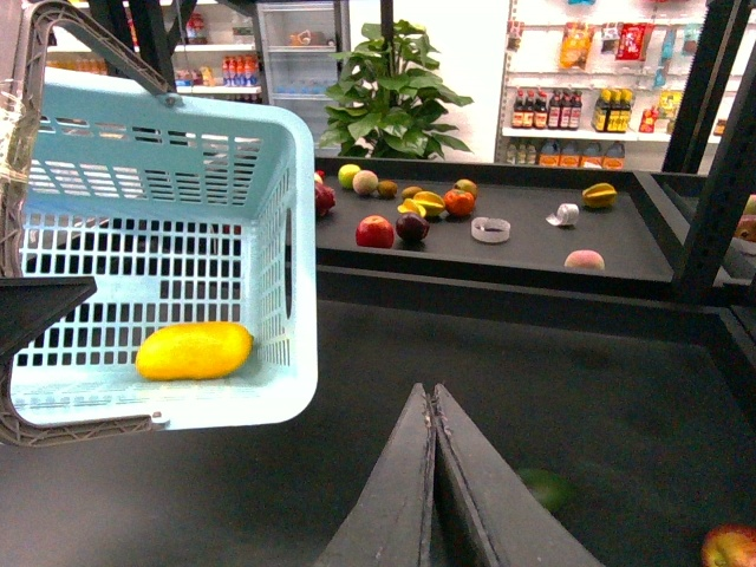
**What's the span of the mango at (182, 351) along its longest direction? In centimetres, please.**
11.7

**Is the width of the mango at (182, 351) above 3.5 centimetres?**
Yep.

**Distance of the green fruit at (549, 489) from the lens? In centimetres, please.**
52.4

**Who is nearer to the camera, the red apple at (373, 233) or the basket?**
basket

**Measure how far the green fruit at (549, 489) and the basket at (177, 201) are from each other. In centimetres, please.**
53.8

